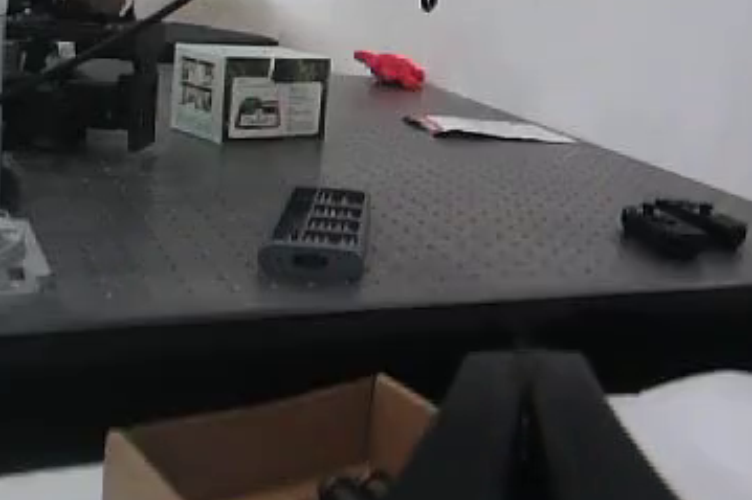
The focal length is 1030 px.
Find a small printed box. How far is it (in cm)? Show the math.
Pixel: (235, 93)
Edges: (172, 91), (325, 96)
Span in pixels = √((325 − 172)² + (96 − 91)²) = 153 px
Real span ≈ 16.1 cm
Depth = focal length × real span ÷ span in pixels = 1030 × 16.1 ÷ 153 = 108.4 cm
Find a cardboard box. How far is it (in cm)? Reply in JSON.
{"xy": [204, 490], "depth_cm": 49.1}
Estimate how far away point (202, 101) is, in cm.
107.8
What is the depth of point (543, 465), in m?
0.093
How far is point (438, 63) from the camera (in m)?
1.742
